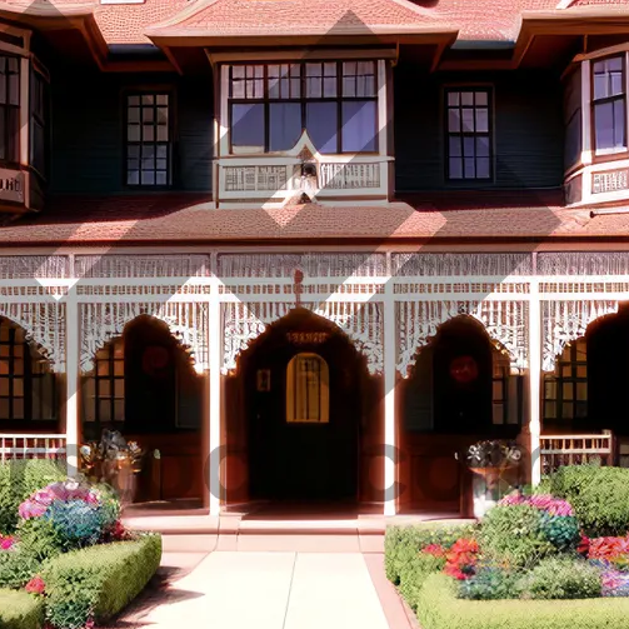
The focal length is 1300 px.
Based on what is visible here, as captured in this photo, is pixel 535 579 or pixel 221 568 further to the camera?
pixel 221 568

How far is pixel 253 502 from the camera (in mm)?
23391

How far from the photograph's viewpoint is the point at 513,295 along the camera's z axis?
66.3 ft

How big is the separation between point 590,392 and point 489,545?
980 cm

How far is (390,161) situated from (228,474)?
6.04 metres

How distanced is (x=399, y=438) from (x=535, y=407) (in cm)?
348

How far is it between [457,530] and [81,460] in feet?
22.6

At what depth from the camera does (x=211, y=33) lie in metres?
22.2

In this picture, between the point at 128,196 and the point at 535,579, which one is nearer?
the point at 535,579

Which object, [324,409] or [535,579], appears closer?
[535,579]

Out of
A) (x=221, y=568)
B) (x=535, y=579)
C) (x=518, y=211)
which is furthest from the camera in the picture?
(x=518, y=211)

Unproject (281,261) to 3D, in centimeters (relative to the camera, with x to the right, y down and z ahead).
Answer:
(-51, -82, 2023)

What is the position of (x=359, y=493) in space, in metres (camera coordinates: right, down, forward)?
(0.77, 3.14, 23.38)

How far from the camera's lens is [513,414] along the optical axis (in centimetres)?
2379

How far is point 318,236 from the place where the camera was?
19896 millimetres

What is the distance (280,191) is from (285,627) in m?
10.5

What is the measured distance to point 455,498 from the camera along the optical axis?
2243 cm

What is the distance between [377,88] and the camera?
904 inches

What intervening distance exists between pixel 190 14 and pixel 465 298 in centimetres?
723

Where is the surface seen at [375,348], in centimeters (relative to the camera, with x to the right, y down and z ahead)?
(93, 51, 2023)

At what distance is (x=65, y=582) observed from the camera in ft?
42.9

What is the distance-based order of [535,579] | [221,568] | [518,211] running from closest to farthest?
[535,579]
[221,568]
[518,211]

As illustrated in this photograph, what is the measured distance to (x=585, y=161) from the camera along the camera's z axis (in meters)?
22.8
